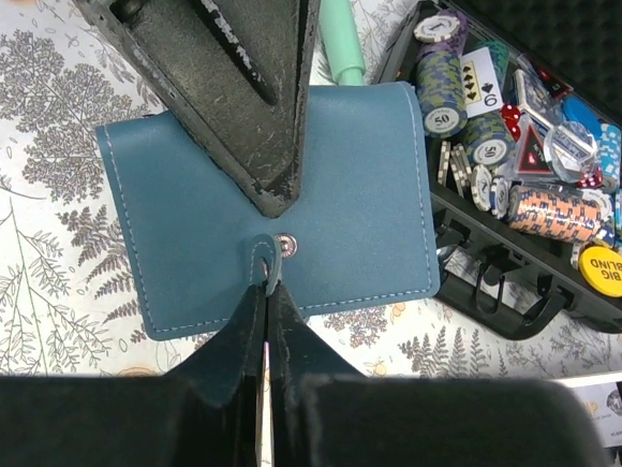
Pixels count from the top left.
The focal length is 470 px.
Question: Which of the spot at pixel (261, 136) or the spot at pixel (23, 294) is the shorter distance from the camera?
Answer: the spot at pixel (261, 136)

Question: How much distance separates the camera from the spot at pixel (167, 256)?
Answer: 149mm

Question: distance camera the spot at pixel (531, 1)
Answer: 453mm

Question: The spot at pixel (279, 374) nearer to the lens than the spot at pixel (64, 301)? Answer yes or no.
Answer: yes

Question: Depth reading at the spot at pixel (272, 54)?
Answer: 133mm

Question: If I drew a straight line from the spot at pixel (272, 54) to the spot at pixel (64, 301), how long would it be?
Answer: 244mm

